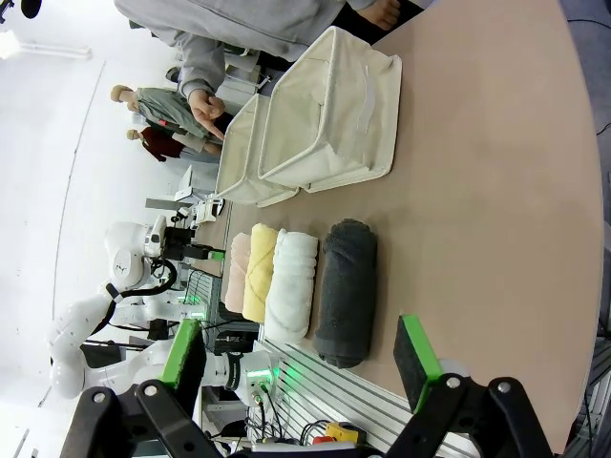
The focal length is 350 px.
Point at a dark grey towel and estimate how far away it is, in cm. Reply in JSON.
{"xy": [342, 336], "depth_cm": 46.1}
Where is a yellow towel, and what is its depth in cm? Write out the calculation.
Pixel: (263, 236)
Opposite edges: (253, 320), (265, 226)
Span in the image = √((265 - 253)² + (320 - 226)²) = 95 px
Real span ≈ 22.0 cm
Depth = focal length × real span / span in the image = 350 × 22.0 / 95 = 81.1 cm
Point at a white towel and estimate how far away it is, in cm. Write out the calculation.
Pixel: (291, 290)
Opposite edges: (283, 341), (298, 233)
Span in the image = √((298 - 283)² + (341 - 233)²) = 109 px
Real span ≈ 20.4 cm
Depth = focal length × real span / span in the image = 350 × 20.4 / 109 = 65.5 cm
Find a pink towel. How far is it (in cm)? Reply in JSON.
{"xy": [241, 245], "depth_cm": 92.2}
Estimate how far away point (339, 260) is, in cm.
48.0
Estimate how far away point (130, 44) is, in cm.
411.1
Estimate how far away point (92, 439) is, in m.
0.069
